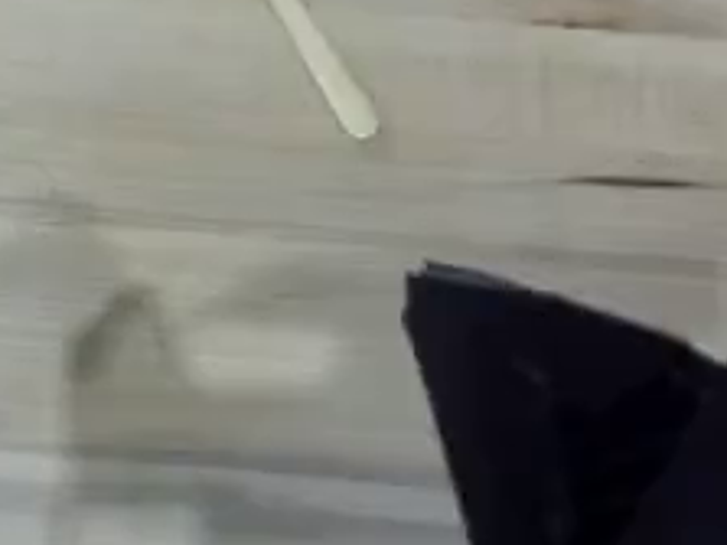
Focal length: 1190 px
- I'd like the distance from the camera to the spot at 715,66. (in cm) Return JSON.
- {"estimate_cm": 49.0}
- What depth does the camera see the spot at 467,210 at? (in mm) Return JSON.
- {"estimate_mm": 472}
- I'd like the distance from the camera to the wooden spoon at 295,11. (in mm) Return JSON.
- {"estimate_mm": 460}
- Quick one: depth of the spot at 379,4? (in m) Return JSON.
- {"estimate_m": 0.470}
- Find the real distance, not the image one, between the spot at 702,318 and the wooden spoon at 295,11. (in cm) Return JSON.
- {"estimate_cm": 19.3}
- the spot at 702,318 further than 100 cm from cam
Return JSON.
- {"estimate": false}
